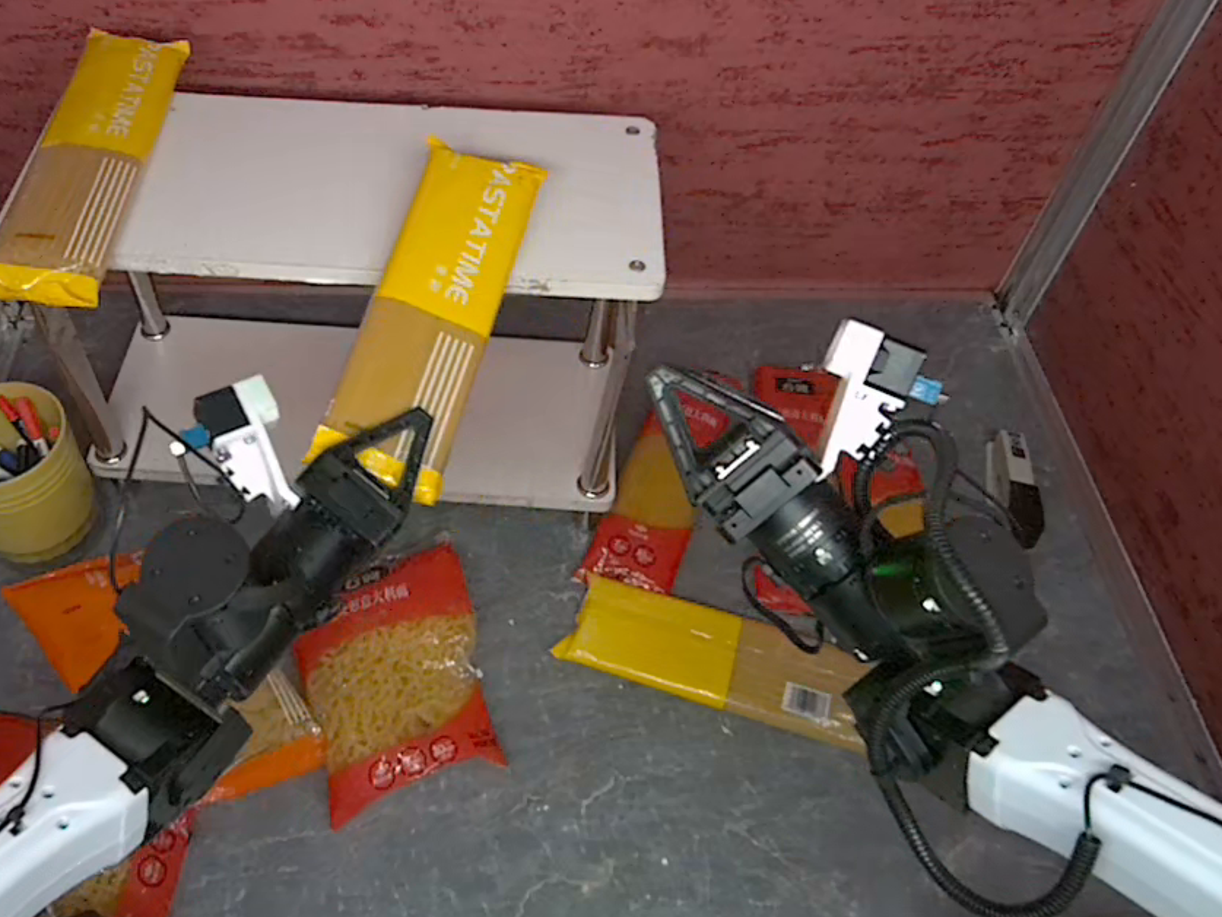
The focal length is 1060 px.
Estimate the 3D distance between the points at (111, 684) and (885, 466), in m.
0.453
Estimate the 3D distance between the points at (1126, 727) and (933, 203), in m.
0.560
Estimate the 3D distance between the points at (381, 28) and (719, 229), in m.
0.445
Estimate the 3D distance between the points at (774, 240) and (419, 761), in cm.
71.3
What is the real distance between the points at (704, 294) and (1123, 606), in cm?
53.2
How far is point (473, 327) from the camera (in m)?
0.730
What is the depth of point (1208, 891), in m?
0.468
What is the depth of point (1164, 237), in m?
1.023
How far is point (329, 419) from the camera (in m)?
0.680
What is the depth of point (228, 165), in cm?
84.1
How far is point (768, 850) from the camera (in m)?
0.849
